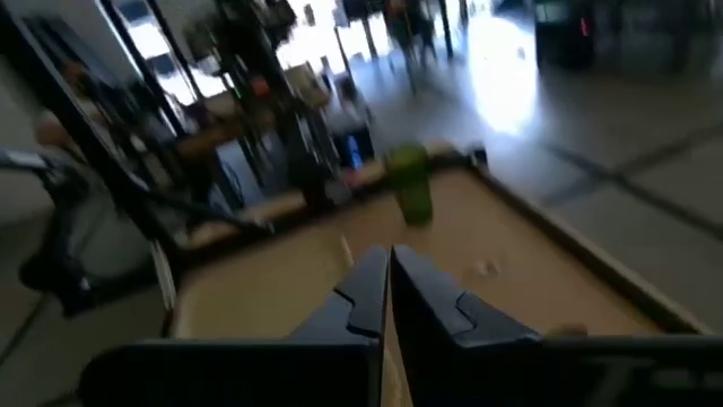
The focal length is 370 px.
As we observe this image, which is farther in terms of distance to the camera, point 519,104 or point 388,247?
point 519,104

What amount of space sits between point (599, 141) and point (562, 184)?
1.863ft

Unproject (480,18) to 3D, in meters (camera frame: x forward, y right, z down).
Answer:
(4.743, 1.560, -2.424)

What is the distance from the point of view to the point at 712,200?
1.913 m

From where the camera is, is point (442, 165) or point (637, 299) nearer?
point (637, 299)

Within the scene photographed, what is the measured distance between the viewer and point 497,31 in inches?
188.14

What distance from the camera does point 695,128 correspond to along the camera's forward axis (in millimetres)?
2414

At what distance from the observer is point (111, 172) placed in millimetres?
777

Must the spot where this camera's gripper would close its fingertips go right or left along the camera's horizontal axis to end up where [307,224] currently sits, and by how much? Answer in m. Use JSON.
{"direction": "left", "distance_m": 0.145}

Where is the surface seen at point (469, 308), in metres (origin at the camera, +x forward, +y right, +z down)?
(0.067, 0.020, 0.019)

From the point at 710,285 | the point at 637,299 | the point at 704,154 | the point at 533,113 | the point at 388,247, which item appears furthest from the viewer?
the point at 533,113

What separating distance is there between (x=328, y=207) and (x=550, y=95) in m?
3.112

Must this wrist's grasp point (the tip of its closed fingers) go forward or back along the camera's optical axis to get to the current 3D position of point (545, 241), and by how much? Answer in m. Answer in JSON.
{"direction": "forward", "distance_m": 0.554}

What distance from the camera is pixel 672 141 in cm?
236.0

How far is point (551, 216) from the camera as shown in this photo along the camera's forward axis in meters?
0.687

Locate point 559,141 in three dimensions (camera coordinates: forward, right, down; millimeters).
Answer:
(2689, 1468, -463)

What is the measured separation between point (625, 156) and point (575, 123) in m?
0.552

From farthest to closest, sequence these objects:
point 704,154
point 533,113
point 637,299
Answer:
point 533,113 → point 704,154 → point 637,299

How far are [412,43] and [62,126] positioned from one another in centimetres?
459.1

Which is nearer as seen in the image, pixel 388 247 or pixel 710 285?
pixel 388 247

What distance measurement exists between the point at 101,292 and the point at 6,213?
344.9 cm

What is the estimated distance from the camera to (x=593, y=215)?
2050 mm

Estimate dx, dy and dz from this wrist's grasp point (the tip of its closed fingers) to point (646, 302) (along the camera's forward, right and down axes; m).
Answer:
(0.402, 0.393, 0.120)

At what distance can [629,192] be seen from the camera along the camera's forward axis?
2112 mm

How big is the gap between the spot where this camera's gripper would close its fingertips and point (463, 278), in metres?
0.575

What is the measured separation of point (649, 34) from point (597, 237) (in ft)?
9.085

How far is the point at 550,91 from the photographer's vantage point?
3342 mm
